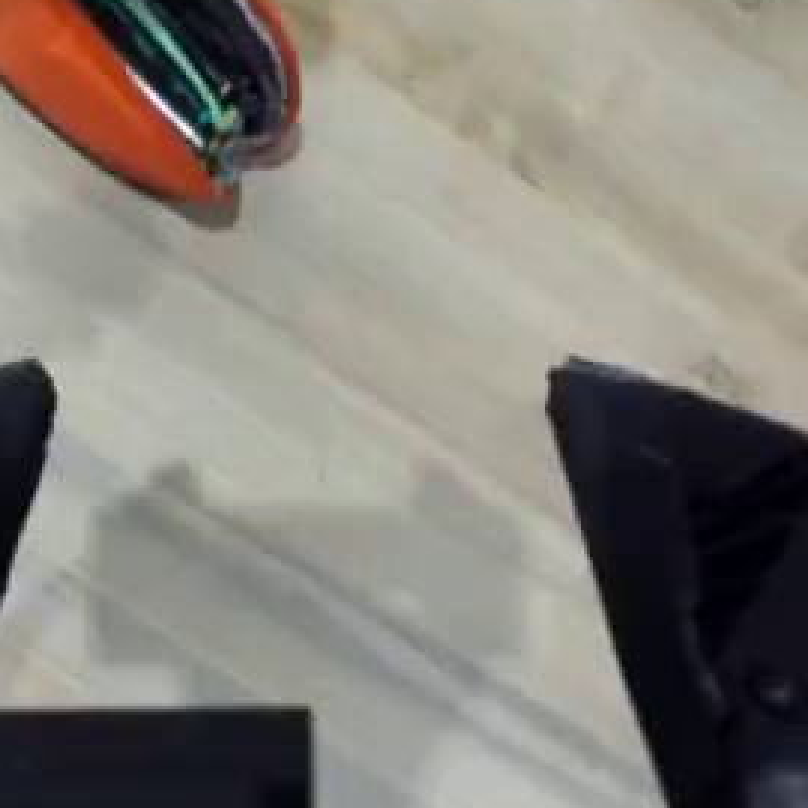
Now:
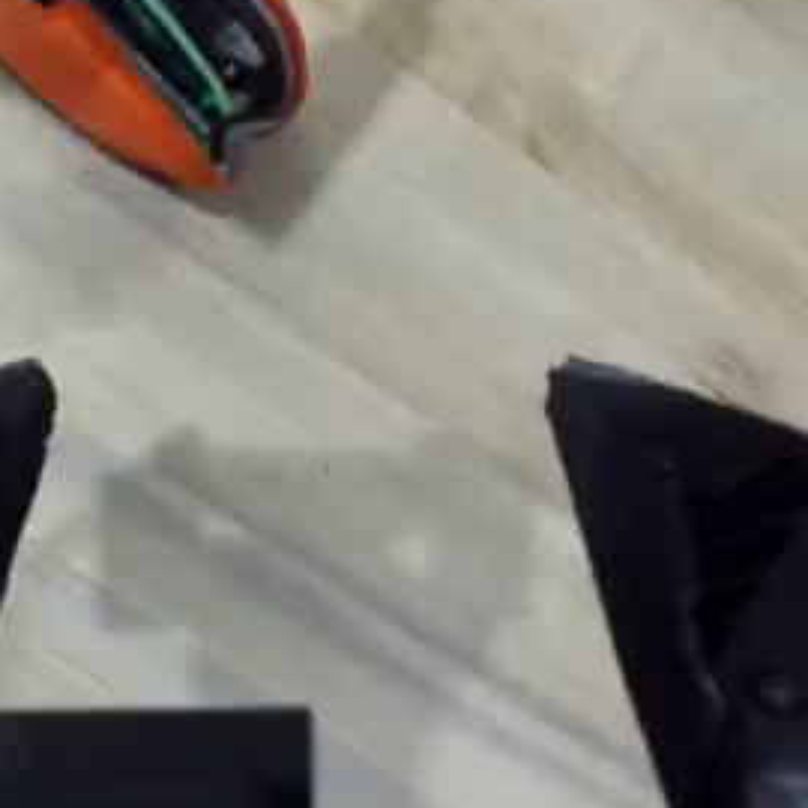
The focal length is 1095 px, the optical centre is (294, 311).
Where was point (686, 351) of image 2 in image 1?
[673, 361]
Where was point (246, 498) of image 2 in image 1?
[242, 507]
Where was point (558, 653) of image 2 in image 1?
[551, 661]
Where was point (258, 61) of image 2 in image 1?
[253, 79]
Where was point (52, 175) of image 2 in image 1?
[51, 190]
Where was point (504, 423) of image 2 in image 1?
[498, 433]
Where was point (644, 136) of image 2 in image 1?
[627, 153]
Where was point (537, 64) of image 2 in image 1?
[522, 84]
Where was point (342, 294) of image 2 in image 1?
[335, 307]
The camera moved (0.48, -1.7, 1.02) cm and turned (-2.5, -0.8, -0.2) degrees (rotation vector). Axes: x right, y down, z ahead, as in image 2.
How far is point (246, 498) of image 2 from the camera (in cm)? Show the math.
In image 1: (242, 507)
Lens distortion: small
Without the rotation = (242, 507) rotated by (2.5, 0.8, 0.2) degrees = (257, 458)
Parallax in y = 458 − 498 = -40 px
Pixels from centre = 458 − 311 = 147 px
Depth = (focal length × move down − pixels from centre × move ahead) ÷ parallax = (1095 × (-1.7) − 147 × 1.02) ÷ (-40) = (-1861.5 − 149.94) ÷ (-40) = -2011.44 ÷ (-40) = 50.3 cm
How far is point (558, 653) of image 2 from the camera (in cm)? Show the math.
In image 1: (551, 661)
Lens distortion: small
Without the rotation = (551, 661) rotated by (2.5, 0.8, 0.2) degrees = (563, 611)
Parallax in y = 611 − 653 = -42 px
Pixels from centre = 611 − 311 = 300 px
Depth = (focal length × move down − pixels from centre × move ahead) ÷ parallax = (1095 × (-1.7) − 300 × 1.02) ÷ (-42) = (-1861.5 − 306) ÷ (-42) = -2167.5 ÷ (-42) = 51.6 cm
